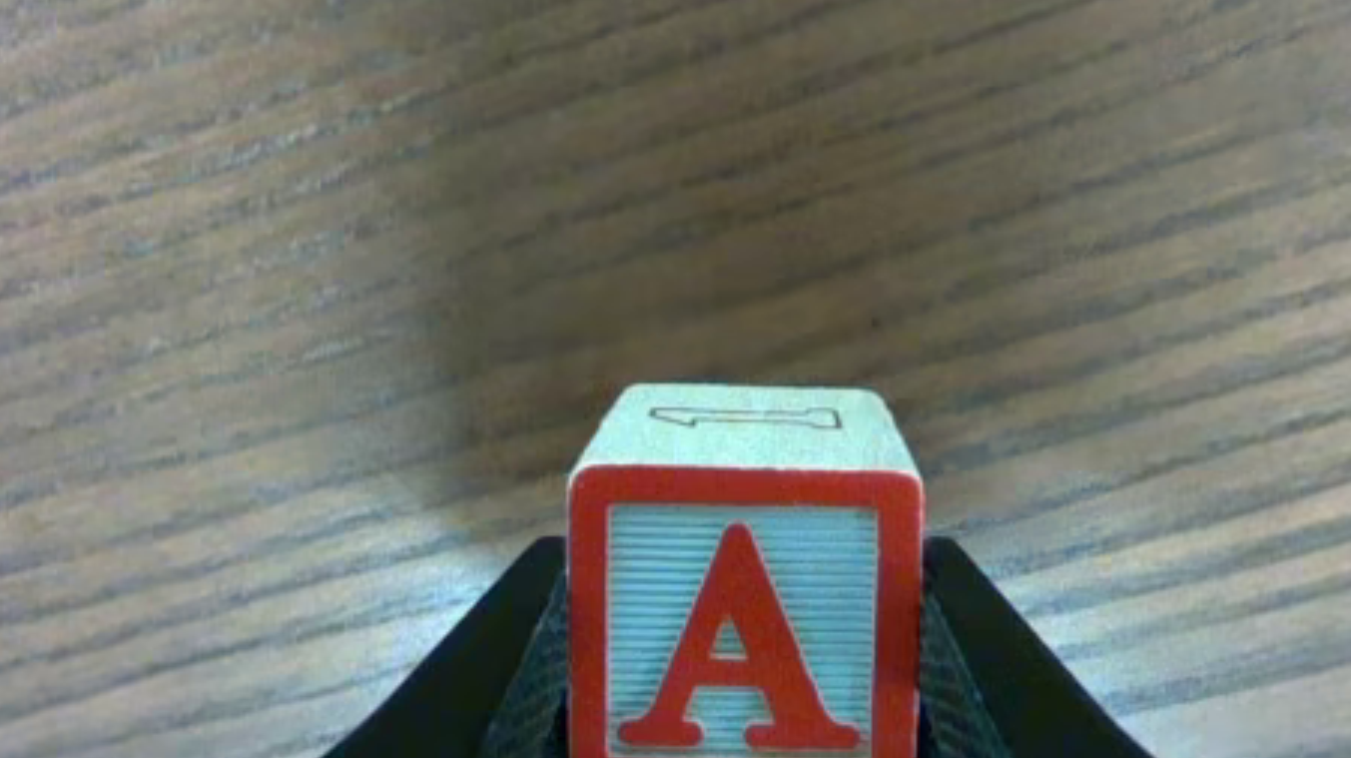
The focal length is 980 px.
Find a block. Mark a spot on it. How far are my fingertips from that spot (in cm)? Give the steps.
Where the fingertips would meet: pixel (726, 587), depth: about 9.5 cm
Block: pixel (744, 486), depth: about 8.6 cm
Forward = object depth - fingertip depth = 8.6 - 9.5 = -0.9 cm
Right of the fingertips: about 0.2 cm
Down from the fingertips: about -1.2 cm
Distance = sqrt(forward^2 + right^2 + down^2) = sqrt((-0.9)^2 + 0.2^2 + (-1.2)^2) = 1.5 cm
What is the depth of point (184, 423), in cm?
11.4
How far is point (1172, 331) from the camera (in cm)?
11.1
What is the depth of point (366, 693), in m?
0.12
